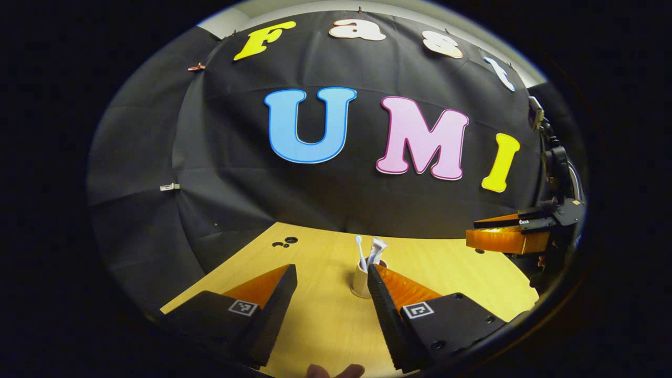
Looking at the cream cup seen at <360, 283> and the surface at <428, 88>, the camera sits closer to the cream cup seen at <360, 283>.
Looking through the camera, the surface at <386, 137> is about 52.7 cm away.
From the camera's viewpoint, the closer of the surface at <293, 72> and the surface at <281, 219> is the surface at <293, 72>.
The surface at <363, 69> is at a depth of 43.9 cm.
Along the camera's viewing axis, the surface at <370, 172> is 58.8 cm out.
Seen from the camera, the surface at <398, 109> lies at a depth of 48.0 cm.
